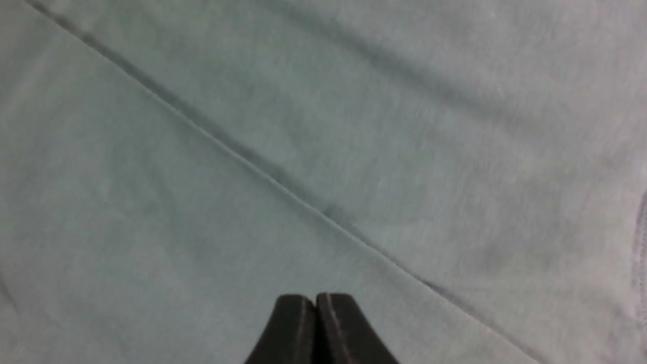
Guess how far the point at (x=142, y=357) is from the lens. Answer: I'd estimate 25.8 centimeters.
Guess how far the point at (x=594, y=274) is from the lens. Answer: I'd estimate 27.4 centimeters.
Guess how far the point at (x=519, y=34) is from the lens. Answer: I'd estimate 27.4 centimeters.
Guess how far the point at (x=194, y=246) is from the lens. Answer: I'd estimate 26.2 centimeters.
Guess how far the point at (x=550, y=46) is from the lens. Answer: I'd estimate 27.5 centimeters.
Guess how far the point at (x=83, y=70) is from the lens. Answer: I'd estimate 26.2 centimeters.
